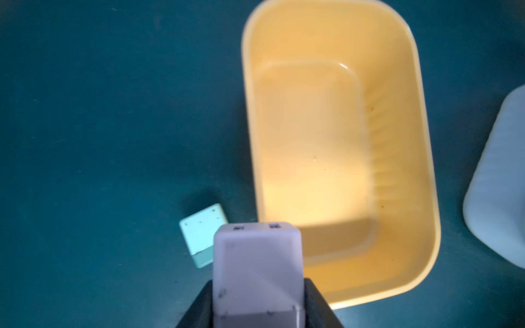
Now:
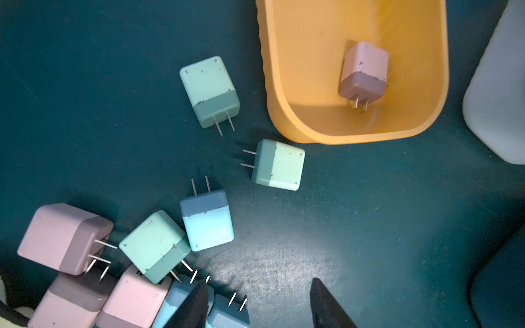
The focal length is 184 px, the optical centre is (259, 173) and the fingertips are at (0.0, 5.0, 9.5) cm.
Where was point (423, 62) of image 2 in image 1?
[414, 203]
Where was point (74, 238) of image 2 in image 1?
out of view
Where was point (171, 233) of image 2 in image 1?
out of view
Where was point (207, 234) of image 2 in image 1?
out of view
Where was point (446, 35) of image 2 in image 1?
[435, 189]
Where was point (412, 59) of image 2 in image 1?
[404, 195]
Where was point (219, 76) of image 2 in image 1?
[216, 225]
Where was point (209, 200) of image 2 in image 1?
out of view
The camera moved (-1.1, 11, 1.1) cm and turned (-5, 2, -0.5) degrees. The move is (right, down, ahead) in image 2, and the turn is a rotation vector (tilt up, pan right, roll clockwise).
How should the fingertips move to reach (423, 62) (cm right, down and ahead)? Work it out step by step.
Match in image 1: (414, 203)
Lens distortion: small
With the camera's turn undone = (414, 203) rotated by (5, -2, 0.5) degrees = (402, 187)
Shift in y = 187 - 62 = 125 px
Pixels from centre = 187 - 173 = 14 px
Depth = (focal length × move down - pixels from centre × move ahead) / shift = (184 × 11 - 14 × 1.1) / 125 = (2024 - 15.4) / 125 = 2008.6 / 125 = 16.1 cm
Right of the camera ≈ 14.4 cm
Down from the camera ≈ -9.2 cm
From the fingertips = (right, down, depth) - fingertips = (14.4, -9.2, 16.1) - (0.0, 5.0, 9.5) = (14.4, -14.2, 6.6) cm
Between the fingers? no
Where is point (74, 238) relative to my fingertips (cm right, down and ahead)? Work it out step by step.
Match in image 1: out of view, so can't triangulate
Depth ≈ 14.5 cm
Right of the camera ≈ -14.7 cm
Down from the camera ≈ 4.7 cm
From the fingertips = (right, down, depth) - fingertips = (-14.7, 4.7, 14.5) - (0.0, 5.0, 9.5) = (-14.7, -0.3, 5.0) cm
Between the fingers? no
